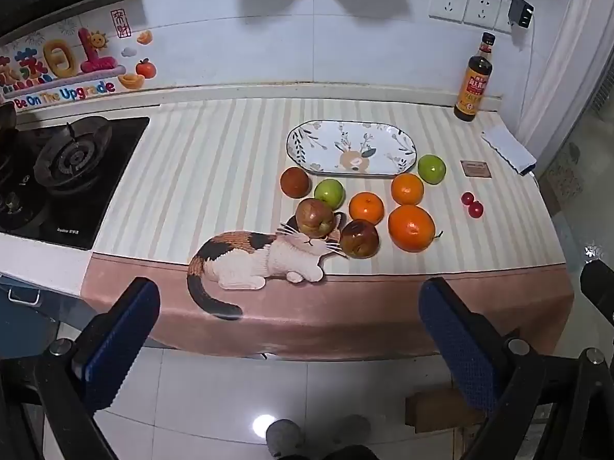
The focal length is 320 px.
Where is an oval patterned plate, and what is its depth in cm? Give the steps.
Position in the image: (353, 147)
Edge pixels: (285, 145), (417, 151)
Apparent size = √((417 - 285)² + (151 - 145)²) = 132 px
True size ≈ 27.8 cm
Distance from the camera = focal length · true size / apparent size = 320 · 27.8 / 132 = 67.4 cm
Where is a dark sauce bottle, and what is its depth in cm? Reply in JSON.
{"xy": [474, 82], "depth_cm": 62.4}
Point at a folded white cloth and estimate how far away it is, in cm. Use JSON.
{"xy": [509, 149], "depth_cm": 62.9}
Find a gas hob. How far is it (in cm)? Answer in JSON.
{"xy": [53, 177], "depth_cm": 62.2}
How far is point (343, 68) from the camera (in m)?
0.716
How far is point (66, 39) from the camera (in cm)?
62.9
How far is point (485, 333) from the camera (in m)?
0.074
